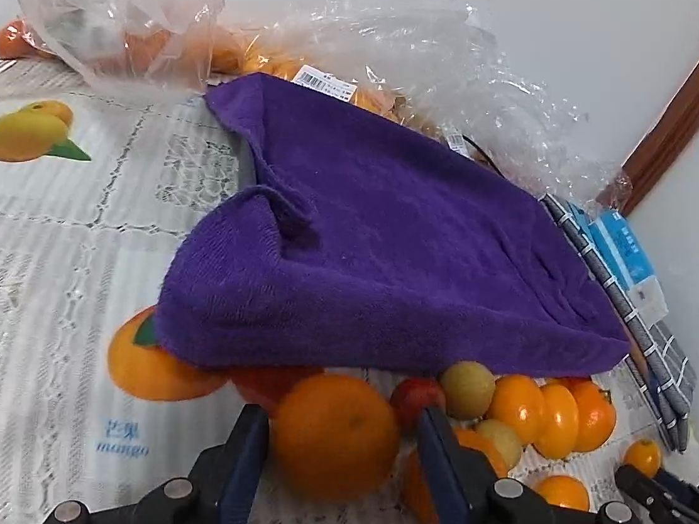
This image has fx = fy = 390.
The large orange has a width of 3.8 cm.
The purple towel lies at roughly 21.6 cm from the camera.
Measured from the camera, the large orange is 10.3 cm away.
